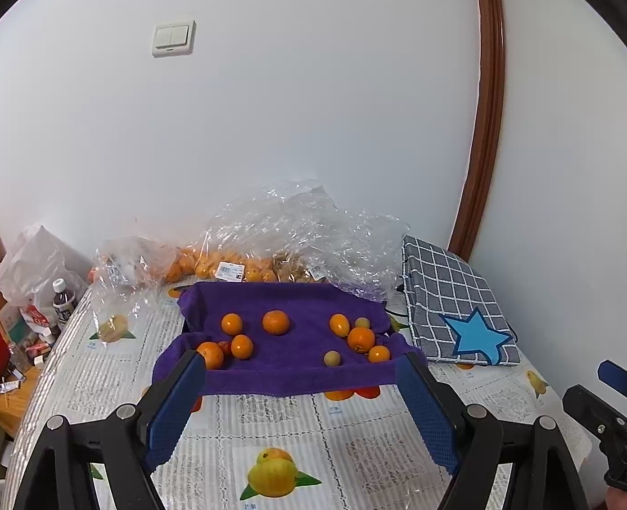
depth from camera for the small bottle at (64, 301)
Answer: 39.1cm
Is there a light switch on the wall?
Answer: Yes, there is.
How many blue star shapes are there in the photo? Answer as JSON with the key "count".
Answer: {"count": 1}
which is nearer, the surface at (371, 301) or the surface at (202, 348)
Answer: the surface at (202, 348)
What is the true 3D distance from the small bottle at (64, 301) to the white price sticker at (229, 271)?
Answer: 37.8cm
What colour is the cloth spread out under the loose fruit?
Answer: The cloth is purple.
